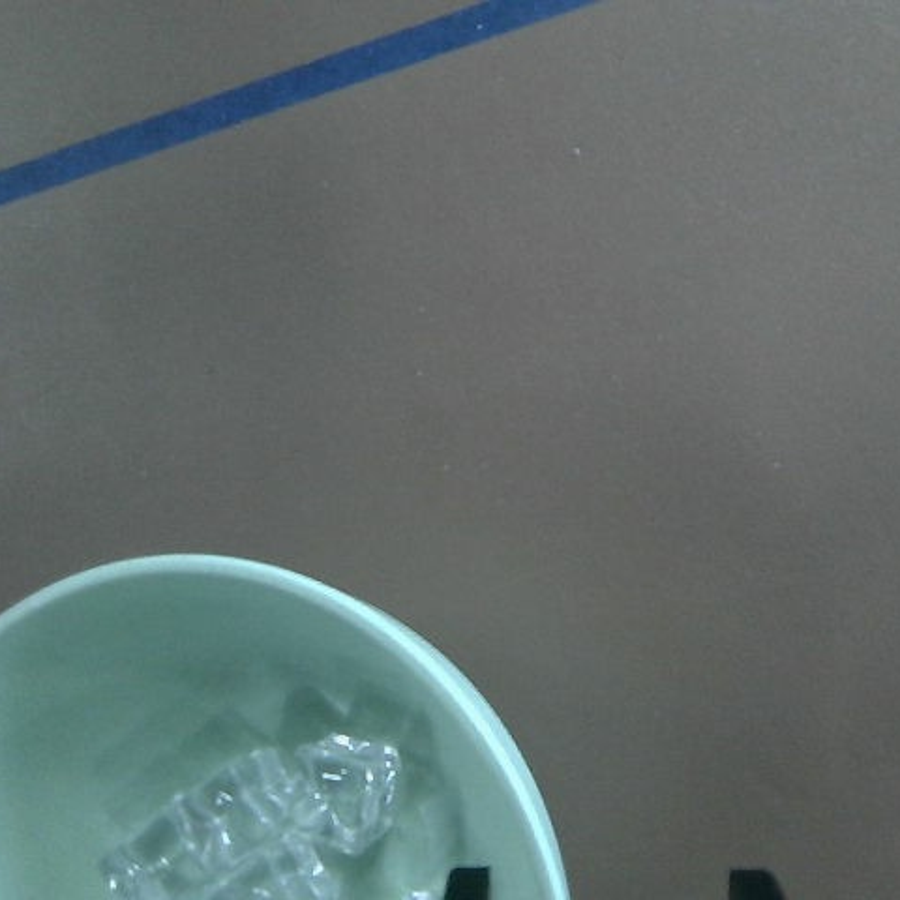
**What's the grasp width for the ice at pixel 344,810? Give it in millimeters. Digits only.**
19

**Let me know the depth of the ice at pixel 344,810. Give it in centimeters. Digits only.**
18.9

